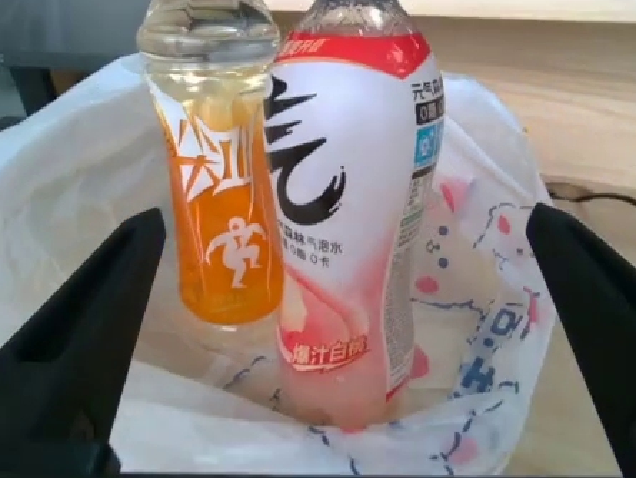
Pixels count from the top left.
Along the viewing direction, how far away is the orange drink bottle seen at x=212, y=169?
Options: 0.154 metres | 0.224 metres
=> 0.224 metres
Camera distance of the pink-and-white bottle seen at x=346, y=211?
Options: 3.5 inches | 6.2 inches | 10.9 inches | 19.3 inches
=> 6.2 inches
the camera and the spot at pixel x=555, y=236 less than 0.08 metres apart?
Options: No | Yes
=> No
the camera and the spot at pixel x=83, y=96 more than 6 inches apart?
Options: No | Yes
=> Yes
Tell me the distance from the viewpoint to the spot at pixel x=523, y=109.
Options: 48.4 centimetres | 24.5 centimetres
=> 48.4 centimetres
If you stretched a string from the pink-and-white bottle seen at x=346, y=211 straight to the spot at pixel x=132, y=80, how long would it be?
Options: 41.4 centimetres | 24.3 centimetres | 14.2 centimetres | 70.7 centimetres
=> 14.2 centimetres
